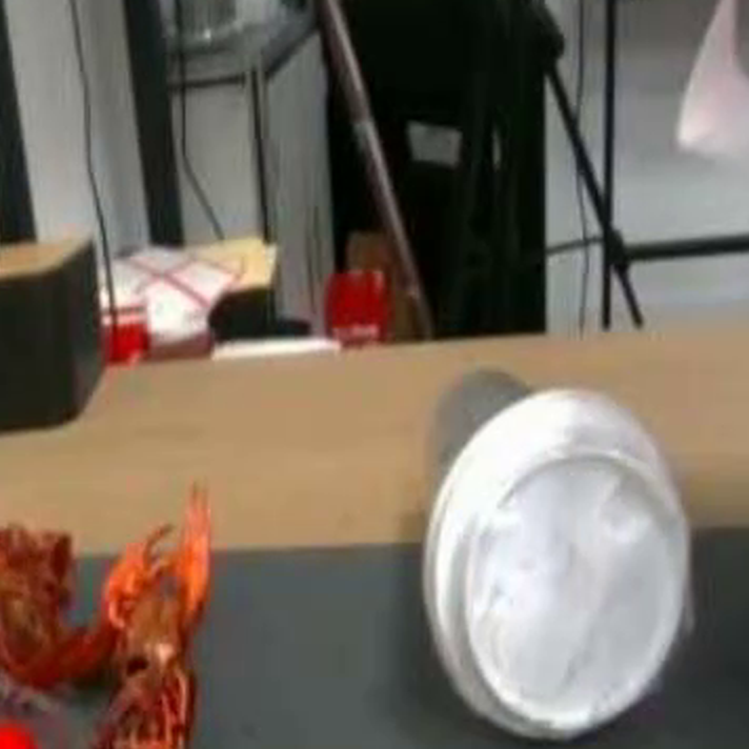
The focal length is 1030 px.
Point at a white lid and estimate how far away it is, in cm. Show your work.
Pixel: (558, 531)
Opposite edges: (426, 563), (686, 563)
Apparent span = 686 − 426 = 260 px
True span ≈ 8.4 cm
Depth = focal length × true span / apparent span = 1030 × 8.4 / 260 = 33.3 cm
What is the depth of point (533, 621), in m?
0.332
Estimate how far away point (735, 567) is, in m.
0.427
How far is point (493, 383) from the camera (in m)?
0.440
